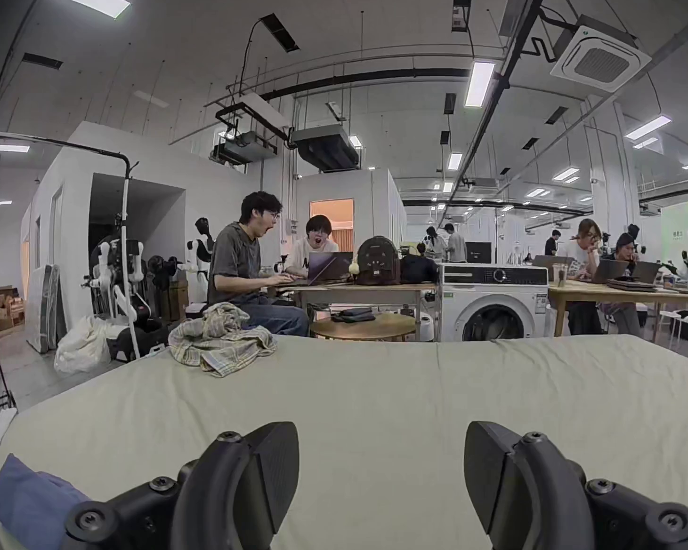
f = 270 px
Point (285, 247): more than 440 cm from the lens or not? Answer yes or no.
Yes.

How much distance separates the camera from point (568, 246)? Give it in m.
Point (568, 246) sits about 1.759 m away.

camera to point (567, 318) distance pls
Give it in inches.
68.2 in from the camera.

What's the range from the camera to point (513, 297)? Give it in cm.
Roughly 117.8 cm from the viewpoint.

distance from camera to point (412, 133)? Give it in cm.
It's about 702.6 cm away.

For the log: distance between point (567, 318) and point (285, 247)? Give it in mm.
I get 5666 mm.

